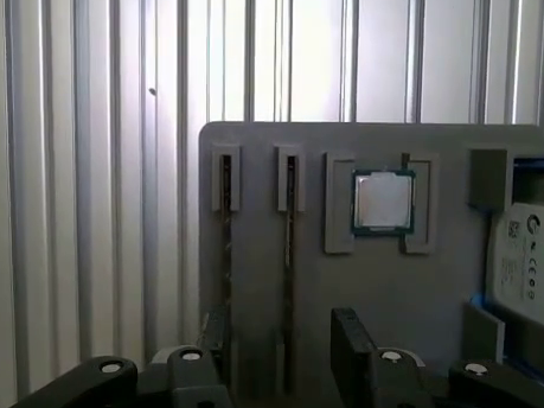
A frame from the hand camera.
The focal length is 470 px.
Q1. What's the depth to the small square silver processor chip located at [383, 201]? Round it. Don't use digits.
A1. Twenty-seven centimetres

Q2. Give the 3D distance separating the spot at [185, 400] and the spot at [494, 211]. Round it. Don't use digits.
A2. Twenty-four centimetres

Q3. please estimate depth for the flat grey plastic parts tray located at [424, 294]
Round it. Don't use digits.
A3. Twenty-nine centimetres

